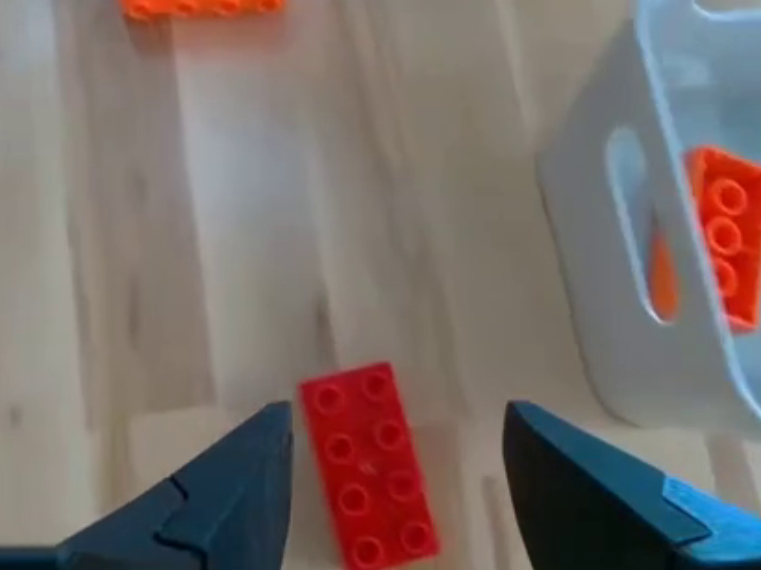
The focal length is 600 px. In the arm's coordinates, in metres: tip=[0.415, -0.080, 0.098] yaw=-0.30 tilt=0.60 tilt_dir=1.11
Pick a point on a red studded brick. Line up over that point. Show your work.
Red studded brick: at (371, 467)
Going straight down, the gripper lands at: (352, 442)
Error right in the picture ≈ 0.006 m
Error up in the picture ≈ -0.007 m
Picture right, in the arm's axes = (cos(yaw), sin(yaw)) = (cos(-0.30), sin(-0.30)) = (0.955, -0.296)
Picture up, in the arm's axes = (-sin(yaw), cos(yaw)) = (0.296, 0.955)
Move = error right · picture right + error up · picture up = 0.006 · (0.955, -0.296) + (-0.007) · (0.296, 0.955) = (0.004, -0.008) m
Target = tip + move = (0.415, -0.080) + (0.004, -0.008) = (0.419, -0.088) m
Distance to move = √(0.004² + (-0.008)²) = 0.009 m
Lined up before moving (within 0.02 m)? 0.009 < 0.02, so yes
